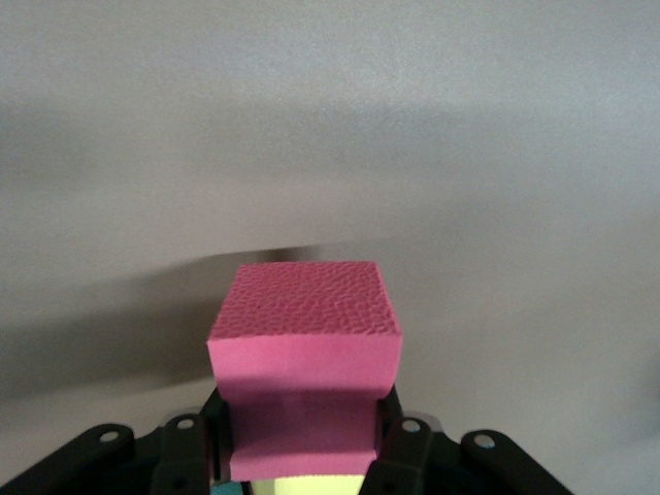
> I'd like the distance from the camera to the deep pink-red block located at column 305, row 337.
about 0.118 m
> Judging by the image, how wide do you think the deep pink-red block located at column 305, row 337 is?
about 0.057 m
